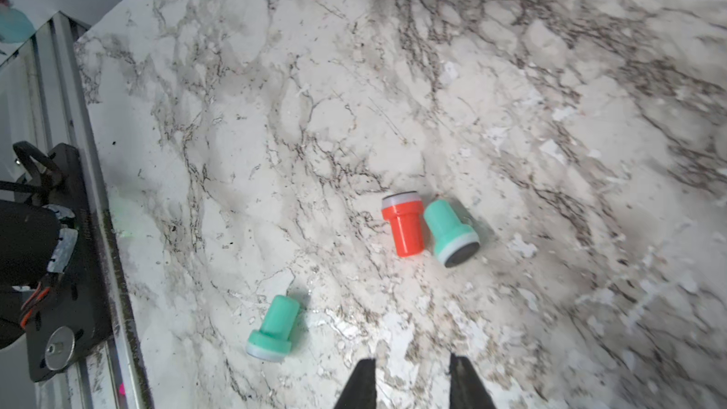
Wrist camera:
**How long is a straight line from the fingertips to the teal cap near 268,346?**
~126 mm

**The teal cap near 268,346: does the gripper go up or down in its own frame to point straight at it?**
down

